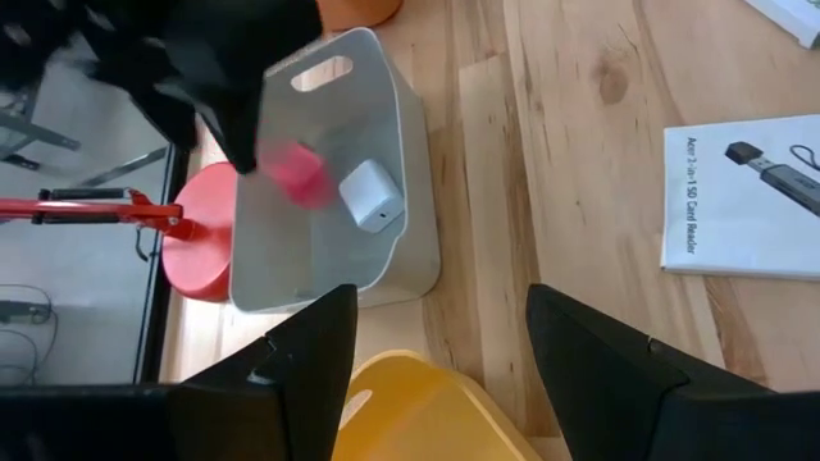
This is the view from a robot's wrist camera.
Is the white cube at 373,195 more than 2 cm wide, edge to edge? True or false?
true
Checking: how far is the white cube at 373,195 from the yellow bin at 397,409?
16 cm
Looking at this photo, what's the depth of the white cube at 373,195?
33 cm
Okay, the pink cube at 296,173 versus the yellow bin at 397,409: which one's closer to the camera?
the yellow bin
